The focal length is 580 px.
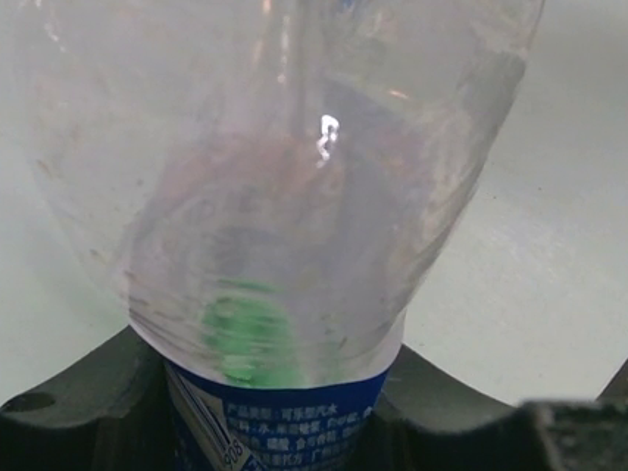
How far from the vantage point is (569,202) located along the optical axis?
381 millimetres

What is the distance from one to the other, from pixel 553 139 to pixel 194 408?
0.357 meters

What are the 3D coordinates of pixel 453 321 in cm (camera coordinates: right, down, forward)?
(8.7, 5.4, 37.1)

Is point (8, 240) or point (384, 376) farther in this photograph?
point (8, 240)

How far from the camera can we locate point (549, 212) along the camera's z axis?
380 mm

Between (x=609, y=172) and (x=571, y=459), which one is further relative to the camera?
(x=609, y=172)

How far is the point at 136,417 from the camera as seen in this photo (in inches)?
3.02

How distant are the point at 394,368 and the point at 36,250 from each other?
0.359 metres

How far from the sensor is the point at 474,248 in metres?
0.378

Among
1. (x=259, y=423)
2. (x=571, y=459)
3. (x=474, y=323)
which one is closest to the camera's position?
(x=571, y=459)

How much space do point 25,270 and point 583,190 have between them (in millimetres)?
377

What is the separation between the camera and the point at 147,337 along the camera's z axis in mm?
100

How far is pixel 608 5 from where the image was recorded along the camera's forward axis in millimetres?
401

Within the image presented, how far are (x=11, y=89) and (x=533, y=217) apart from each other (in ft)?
1.248

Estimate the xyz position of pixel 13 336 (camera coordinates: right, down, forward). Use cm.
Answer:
(-20.6, 6.9, 37.8)

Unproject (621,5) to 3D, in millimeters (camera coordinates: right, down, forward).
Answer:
(207, -156, 401)

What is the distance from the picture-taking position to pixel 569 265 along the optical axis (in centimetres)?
37.5

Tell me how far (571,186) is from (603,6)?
129mm

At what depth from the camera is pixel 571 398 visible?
0.359 meters

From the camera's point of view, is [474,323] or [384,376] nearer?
[384,376]

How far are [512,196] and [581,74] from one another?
97 mm

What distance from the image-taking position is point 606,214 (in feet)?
1.244

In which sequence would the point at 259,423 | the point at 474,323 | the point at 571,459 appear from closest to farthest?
the point at 571,459
the point at 259,423
the point at 474,323
